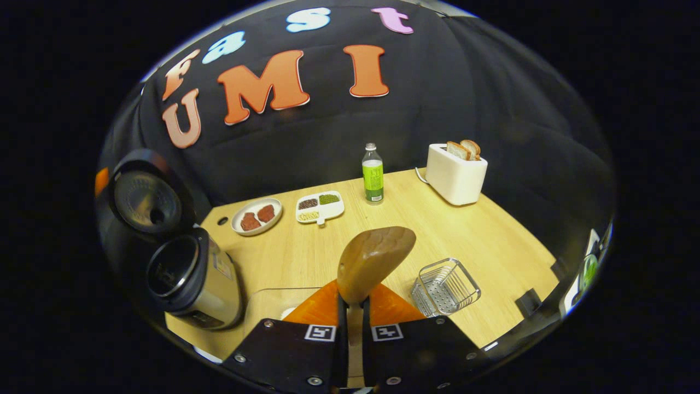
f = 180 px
In this photo, does pixel (437, 200) lie less than 10 inches from the point the shot was taken from? Reply YES or NO.
Answer:
NO.
The desk seen at (481, 235) is how far from pixel (286, 202)? Use a full sentence.
Answer:
From pixel (286, 202) to the desk seen at (481, 235) it is 26.5 inches.
The desk seen at (481, 235) — depth? Use a full sentence.
Answer:
The z-distance from the camera to the desk seen at (481, 235) is 14.1 inches.
How much farther off is pixel (410, 152) than pixel (275, 217)? Use a full sentence.
Answer:
The extra depth of pixel (410, 152) over pixel (275, 217) is 8.1 inches.
Out of pixel (457, 203) and pixel (356, 131), which is closer in? Use a full sentence.
Answer:
Between pixel (457, 203) and pixel (356, 131), the one more in the foreground is pixel (457, 203).
how about pixel (286, 202), is it farther than 20 inches from the camera
Reply YES or NO.
Answer:
YES.
distance from camera to pixel (458, 127)? Use a full sentence.
Answer:
Looking through the camera, pixel (458, 127) is about 26.8 inches away.
